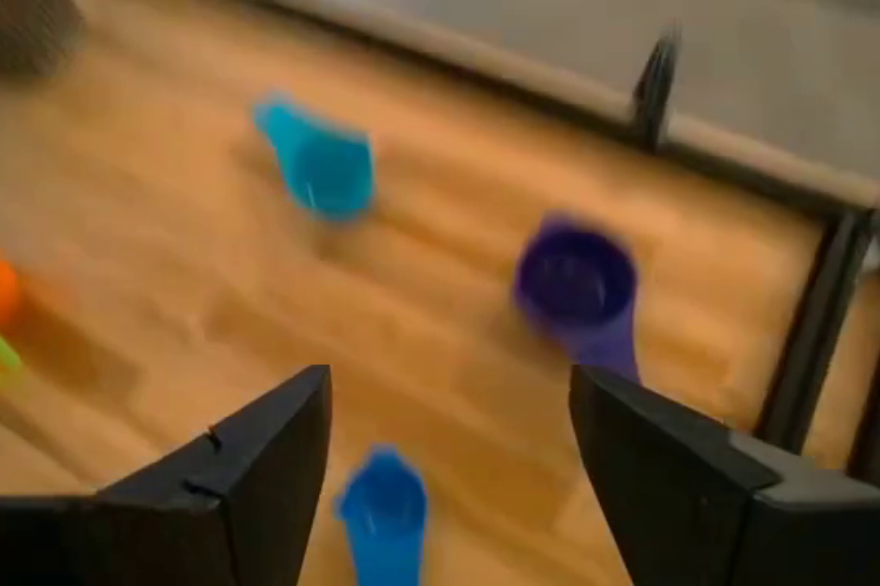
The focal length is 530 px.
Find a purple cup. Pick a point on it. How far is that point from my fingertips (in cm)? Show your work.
Where the fingertips would meet: at (458, 386), depth ≈ 10.9 cm
Purple cup: at (577, 274), depth ≈ 35.7 cm
Ahead = object depth - fingertip depth = 35.7 - 10.9 = 24.8 cm
Right of the fingertips ≈ 10.4 cm
Down from the fingertips ≈ -3.3 cm
Straight-line distance = sqrt(ahead^2 + right^2 + down^2) = sqrt(24.8^2 + 10.4^2 + (-3.3)^2) = 27.1 cm
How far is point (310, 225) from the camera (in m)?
0.421
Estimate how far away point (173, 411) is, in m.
0.385
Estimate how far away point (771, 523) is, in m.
0.056
